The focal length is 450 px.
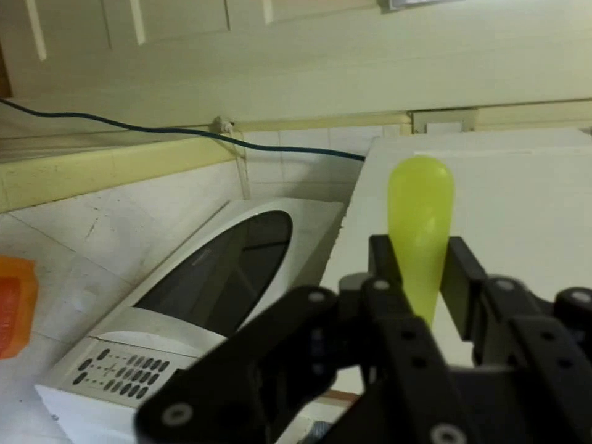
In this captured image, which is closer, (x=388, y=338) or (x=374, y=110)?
(x=388, y=338)

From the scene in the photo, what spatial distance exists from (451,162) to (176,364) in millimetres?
460

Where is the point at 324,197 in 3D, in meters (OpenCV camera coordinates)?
(0.061, -0.051, 0.941)

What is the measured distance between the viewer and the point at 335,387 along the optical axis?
433 mm

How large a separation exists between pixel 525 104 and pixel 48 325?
0.83m

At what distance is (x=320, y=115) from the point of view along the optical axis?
0.96 meters

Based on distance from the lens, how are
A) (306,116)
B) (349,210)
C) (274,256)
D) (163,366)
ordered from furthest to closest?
(306,116)
(274,256)
(349,210)
(163,366)

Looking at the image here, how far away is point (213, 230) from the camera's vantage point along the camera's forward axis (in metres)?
0.82

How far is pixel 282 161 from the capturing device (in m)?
0.96

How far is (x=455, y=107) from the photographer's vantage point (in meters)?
0.84

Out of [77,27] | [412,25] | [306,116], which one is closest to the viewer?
[412,25]

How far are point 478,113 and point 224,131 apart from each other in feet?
1.67

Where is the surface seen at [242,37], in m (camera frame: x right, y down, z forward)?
(-0.118, -0.407, 1.014)

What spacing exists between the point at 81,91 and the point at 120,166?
697 mm

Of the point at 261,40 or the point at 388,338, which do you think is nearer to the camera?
the point at 388,338

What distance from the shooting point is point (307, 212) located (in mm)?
799

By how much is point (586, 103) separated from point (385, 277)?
2.667ft

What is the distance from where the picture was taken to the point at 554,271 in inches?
16.90

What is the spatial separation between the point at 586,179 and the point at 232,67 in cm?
76.7

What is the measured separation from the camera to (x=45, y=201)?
0.58 metres

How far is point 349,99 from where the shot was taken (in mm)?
926

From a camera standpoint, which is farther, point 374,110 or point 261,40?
point 261,40

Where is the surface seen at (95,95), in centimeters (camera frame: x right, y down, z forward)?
(-51.6, -32.8, 121.7)
